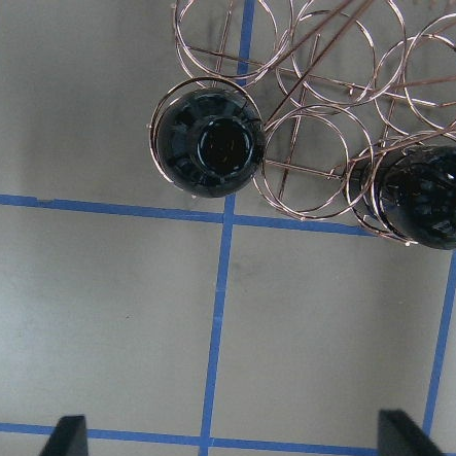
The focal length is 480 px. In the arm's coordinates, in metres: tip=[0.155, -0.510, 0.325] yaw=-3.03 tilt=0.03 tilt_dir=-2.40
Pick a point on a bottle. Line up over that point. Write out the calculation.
Bottle: pixel (210, 134)
Going straight down, the gripper lands at: (200, 280)
Error right in the picture: about -0.001 m
Error up in the picture: about 0.104 m
Picture right, in the arm's axes = (cos(yaw), sin(yaw)) = (cos(-3.03), sin(-3.03)) = (-0.994, -0.111)
Picture up, in the arm's axes = (-sin(yaw), cos(yaw)) = (0.111, -0.994)
Move = error right * picture right + error up * picture up = -0.001 * (-0.994, -0.111) + 0.104 * (0.111, -0.994) = (0.013, -0.103) m
New position = tip + move = (0.155, -0.510) + (0.013, -0.103) = (0.168, -0.613) m
Length of the move = sqrt(0.013^2 + (-0.103)^2) = 0.104 m
Lined up before the move (within 0.02 m)? 0.104 >= 0.02, so no
